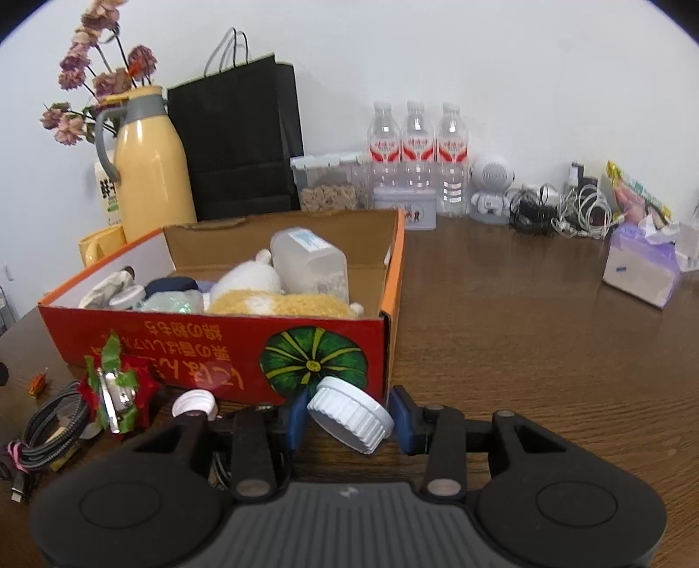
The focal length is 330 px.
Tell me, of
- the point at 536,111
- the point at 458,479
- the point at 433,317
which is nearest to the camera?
the point at 458,479

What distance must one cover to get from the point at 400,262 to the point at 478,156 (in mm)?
468

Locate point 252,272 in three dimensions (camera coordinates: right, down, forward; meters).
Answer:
(-0.074, -0.032, 0.238)

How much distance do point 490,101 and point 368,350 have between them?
1.973 ft

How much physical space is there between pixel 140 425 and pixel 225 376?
0.244ft

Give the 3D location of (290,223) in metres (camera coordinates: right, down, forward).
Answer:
(-0.069, -0.107, 0.361)

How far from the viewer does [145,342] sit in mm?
182

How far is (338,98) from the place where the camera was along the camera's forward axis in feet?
1.732

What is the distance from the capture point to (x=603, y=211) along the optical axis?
1.509 ft

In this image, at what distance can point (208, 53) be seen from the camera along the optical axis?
1.578 feet

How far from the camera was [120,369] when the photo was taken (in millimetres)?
172

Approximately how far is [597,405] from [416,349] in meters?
0.142

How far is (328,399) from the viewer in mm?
123

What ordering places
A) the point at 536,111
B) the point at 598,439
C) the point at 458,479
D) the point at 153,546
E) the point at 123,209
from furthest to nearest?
the point at 536,111 > the point at 123,209 > the point at 598,439 > the point at 458,479 > the point at 153,546

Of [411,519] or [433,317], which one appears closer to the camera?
[411,519]

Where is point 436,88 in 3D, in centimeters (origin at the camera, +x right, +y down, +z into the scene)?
(16.3, -43.0, 49.1)

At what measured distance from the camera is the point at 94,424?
16.2 cm

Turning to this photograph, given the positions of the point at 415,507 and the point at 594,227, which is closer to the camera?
the point at 415,507

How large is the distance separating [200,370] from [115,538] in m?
0.162

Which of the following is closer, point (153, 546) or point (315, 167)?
point (153, 546)

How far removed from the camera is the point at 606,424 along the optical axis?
15.2cm

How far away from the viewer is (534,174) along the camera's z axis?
0.542 m

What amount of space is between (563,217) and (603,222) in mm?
88
